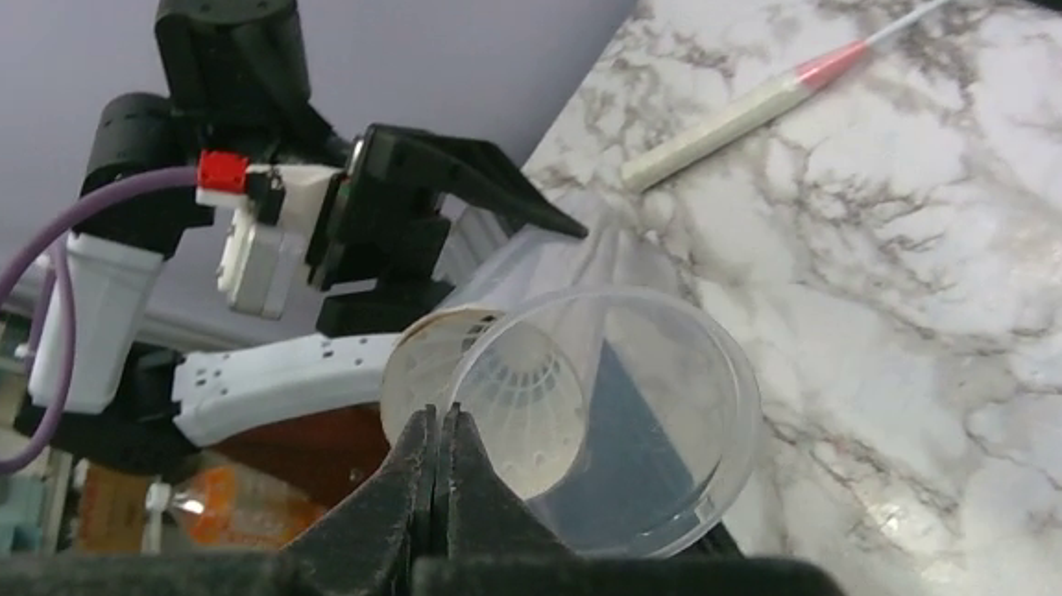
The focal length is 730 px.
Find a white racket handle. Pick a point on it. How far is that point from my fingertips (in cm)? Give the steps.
Where the fingertips would meet: pixel (446, 420), depth ≈ 14.9 cm
White racket handle: pixel (785, 91), depth ≈ 51.1 cm
Ahead = object depth - fingertip depth = 51.1 - 14.9 = 36.2 cm
Right of the fingertips ≈ 22.6 cm
Down from the fingertips ≈ -18.5 cm
Distance = sqrt(ahead^2 + right^2 + down^2) = sqrt(36.2^2 + 22.6^2 + (-18.5)^2) = 46.5 cm
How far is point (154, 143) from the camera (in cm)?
39.4
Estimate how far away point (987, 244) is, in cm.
39.5
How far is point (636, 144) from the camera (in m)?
0.657
